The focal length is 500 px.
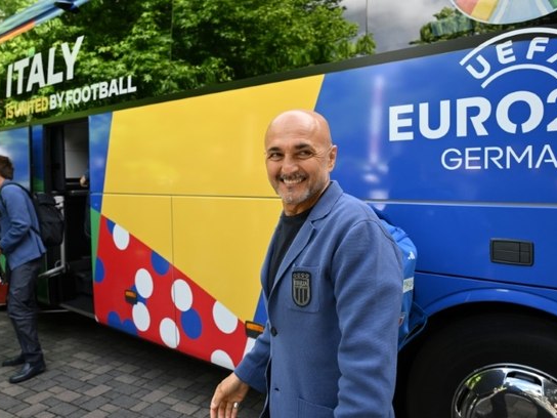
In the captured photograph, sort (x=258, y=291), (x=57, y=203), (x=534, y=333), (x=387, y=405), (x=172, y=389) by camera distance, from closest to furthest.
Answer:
(x=387, y=405)
(x=534, y=333)
(x=258, y=291)
(x=172, y=389)
(x=57, y=203)

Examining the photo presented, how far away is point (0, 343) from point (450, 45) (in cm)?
550

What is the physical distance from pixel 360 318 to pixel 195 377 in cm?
361

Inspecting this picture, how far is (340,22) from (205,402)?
3028mm

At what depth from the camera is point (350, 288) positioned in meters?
1.36

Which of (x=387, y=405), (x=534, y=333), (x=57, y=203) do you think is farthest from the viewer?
(x=57, y=203)

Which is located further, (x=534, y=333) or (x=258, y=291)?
(x=258, y=291)

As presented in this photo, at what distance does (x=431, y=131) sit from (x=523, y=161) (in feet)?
1.55

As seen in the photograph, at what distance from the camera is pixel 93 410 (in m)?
3.94

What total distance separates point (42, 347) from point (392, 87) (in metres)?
4.72

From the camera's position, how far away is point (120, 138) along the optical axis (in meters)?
4.54

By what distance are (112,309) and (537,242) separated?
385 centimetres

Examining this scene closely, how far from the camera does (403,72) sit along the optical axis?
105 inches

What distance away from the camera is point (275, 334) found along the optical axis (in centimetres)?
161

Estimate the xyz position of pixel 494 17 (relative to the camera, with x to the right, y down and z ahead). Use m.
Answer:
(1.01, -0.89, 2.34)

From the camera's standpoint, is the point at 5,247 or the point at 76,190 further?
the point at 76,190

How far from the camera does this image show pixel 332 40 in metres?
3.02

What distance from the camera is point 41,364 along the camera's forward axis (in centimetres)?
469

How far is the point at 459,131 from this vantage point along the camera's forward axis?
2.47m

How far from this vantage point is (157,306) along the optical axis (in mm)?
4309

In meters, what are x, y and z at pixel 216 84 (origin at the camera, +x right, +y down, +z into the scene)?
(-0.45, -0.90, 3.68)

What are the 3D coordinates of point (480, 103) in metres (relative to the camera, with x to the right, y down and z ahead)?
(0.97, -0.50, 2.39)

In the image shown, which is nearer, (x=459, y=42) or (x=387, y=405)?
(x=387, y=405)
